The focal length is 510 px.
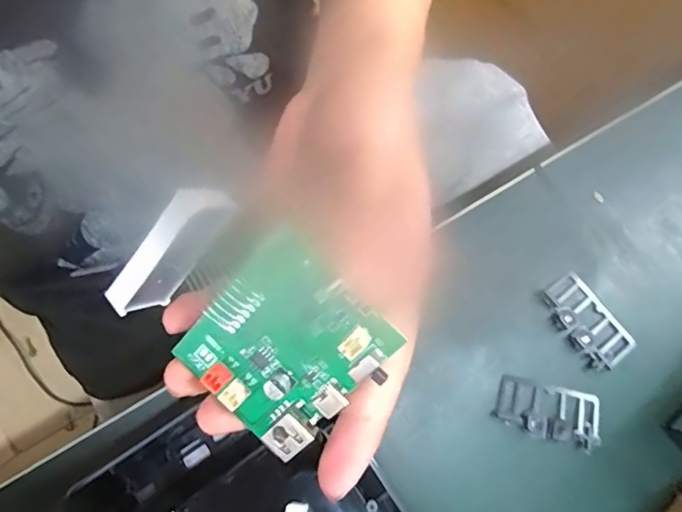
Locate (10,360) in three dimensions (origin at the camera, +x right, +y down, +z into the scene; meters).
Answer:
(-0.675, 0.213, 1.039)

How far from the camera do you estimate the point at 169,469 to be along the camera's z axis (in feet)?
0.848

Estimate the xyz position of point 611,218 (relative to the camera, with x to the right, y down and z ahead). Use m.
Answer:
(0.156, -0.022, 0.293)

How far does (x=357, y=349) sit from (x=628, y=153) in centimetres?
25.2

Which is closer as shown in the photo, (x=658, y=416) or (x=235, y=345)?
(x=235, y=345)

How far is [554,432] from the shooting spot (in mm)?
264

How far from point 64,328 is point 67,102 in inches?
9.67

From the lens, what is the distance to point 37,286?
424 millimetres

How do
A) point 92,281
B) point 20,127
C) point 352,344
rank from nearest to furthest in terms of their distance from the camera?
point 352,344
point 20,127
point 92,281

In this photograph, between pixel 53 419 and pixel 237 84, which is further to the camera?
pixel 53 419

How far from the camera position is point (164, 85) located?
0.303m

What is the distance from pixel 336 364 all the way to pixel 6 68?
211 mm

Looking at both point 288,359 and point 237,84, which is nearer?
point 288,359

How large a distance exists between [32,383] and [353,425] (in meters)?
1.094

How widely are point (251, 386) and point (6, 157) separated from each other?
0.731 feet

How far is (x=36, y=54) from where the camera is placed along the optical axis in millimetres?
236

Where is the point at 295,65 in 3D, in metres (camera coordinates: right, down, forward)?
(-0.030, -0.126, 0.336)

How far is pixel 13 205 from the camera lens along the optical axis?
0.296 m

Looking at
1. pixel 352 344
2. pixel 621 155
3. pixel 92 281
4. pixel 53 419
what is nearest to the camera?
pixel 352 344

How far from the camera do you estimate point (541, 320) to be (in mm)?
283

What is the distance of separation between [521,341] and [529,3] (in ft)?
2.141

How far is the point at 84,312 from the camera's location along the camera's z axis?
442 millimetres

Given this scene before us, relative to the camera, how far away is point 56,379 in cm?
102.2
